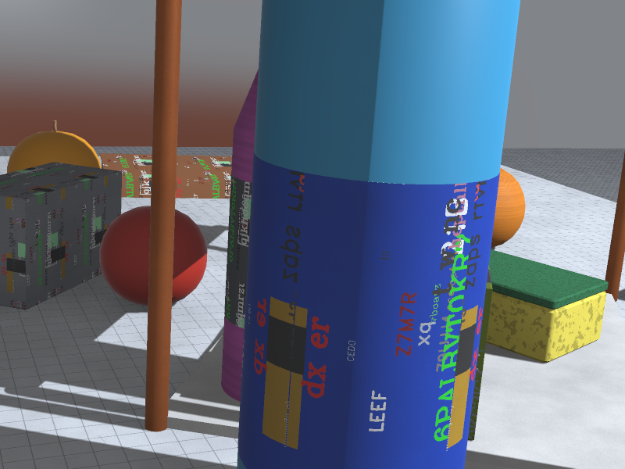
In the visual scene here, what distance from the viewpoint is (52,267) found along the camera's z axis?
24.67 inches

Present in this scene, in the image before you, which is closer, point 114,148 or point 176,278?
point 176,278

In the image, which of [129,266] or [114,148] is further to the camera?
[114,148]

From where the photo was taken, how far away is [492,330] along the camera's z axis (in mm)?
581

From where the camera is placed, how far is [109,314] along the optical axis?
608 millimetres

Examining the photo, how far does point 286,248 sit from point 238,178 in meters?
0.154

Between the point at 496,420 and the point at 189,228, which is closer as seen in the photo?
the point at 496,420

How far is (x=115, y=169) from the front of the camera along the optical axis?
988 millimetres

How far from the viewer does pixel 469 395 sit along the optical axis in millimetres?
336

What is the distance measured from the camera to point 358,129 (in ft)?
0.944

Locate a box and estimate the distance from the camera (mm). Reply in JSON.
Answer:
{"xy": [53, 229], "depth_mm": 621}

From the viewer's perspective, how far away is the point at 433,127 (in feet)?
0.947

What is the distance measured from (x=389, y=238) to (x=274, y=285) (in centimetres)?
4.5

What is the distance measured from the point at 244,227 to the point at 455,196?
17.7 cm

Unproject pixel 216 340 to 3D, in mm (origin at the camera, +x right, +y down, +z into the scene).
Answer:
(-60, 66, 576)

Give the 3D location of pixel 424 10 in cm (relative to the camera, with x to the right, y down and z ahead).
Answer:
(3.4, -6.7, 27.8)

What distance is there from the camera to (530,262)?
0.629 metres

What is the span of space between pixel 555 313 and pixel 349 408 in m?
0.275
